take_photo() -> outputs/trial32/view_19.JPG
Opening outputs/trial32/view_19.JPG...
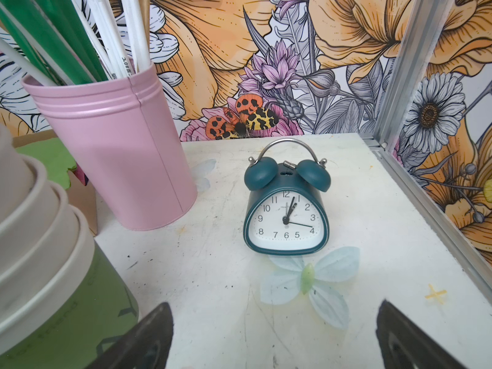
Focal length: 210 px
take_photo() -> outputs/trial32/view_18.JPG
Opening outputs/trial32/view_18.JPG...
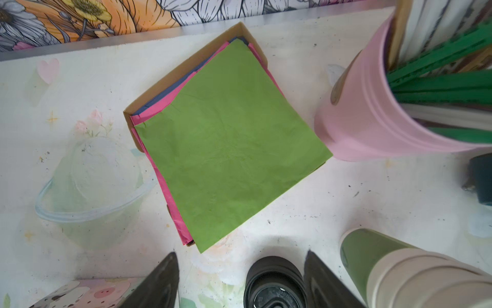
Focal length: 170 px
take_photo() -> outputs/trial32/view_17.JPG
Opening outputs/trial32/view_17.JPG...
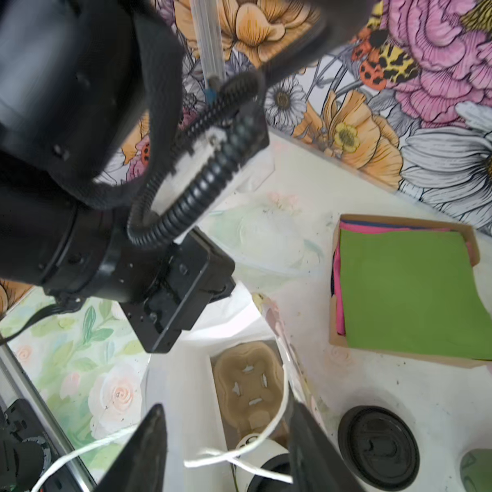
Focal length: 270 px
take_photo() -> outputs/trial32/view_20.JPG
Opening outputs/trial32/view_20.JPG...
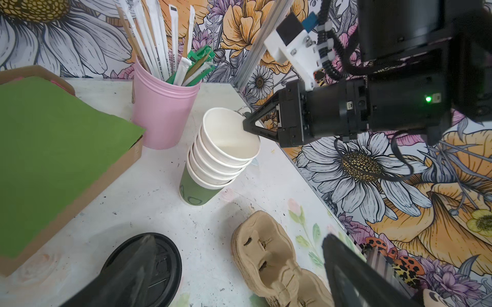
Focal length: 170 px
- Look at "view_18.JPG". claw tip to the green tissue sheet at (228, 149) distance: 157 millimeters
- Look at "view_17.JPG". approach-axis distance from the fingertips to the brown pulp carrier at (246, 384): 242 millimeters
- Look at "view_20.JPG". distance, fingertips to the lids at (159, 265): 179 millimeters
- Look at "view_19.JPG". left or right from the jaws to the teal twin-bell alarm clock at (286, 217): right
